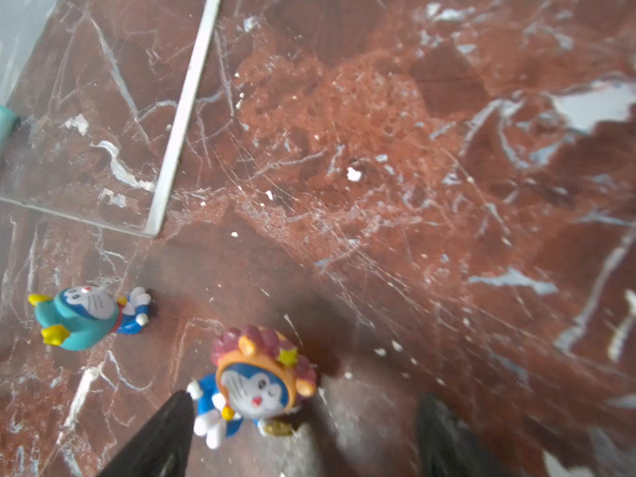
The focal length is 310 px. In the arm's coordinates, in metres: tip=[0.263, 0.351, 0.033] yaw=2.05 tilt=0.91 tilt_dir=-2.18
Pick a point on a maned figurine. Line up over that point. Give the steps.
Maned figurine: pixel (264, 379)
Spot straight below the gripper: (328, 393)
Error right in the image ≈ -0.011 m
Error up in the image ≈ 0.007 m
Image right, in the arm's axes = (cos(yaw), sin(yaw)) = (cos(2.05), sin(2.05)) = (-0.461, 0.887)
Image up, in the arm's axes = (-sin(yaw), cos(yaw)) = (-0.887, -0.461)
Move = error right × image right + error up × image up = -0.011 × (-0.461, 0.887) + 0.007 × (-0.887, -0.461) = (-0.001, -0.013) m
Goal = tip + move = (0.263, 0.351) + (-0.001, -0.013) = (0.262, 0.338) m
Distance to move = √((-0.001)² + (-0.013)²) = 0.013 m
Lined up to begin with (within 0.02 m)? 0.013 < 0.02, so yes
